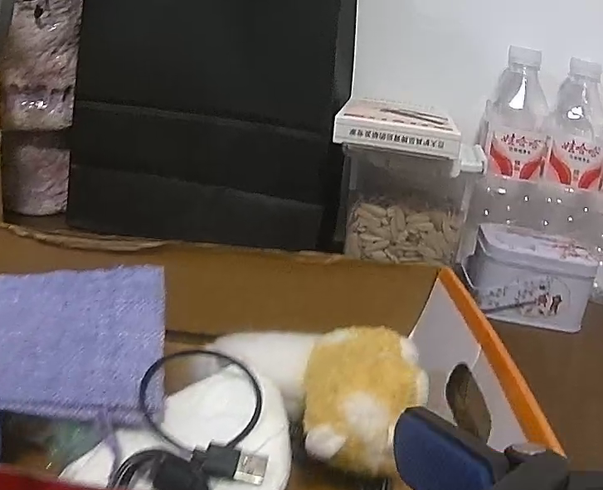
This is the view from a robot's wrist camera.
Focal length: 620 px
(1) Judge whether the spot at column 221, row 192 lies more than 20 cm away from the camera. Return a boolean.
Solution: True
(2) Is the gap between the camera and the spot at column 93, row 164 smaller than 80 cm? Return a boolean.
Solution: True
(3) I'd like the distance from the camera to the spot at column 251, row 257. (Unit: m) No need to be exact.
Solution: 0.39 m, roughly.
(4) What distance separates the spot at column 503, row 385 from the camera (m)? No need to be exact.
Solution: The camera is 0.27 m from the spot at column 503, row 385.
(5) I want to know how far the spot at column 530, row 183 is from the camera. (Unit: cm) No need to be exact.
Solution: About 55 cm from the camera.
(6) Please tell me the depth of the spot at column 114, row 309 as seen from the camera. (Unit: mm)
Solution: It's roughly 283 mm from the lens.
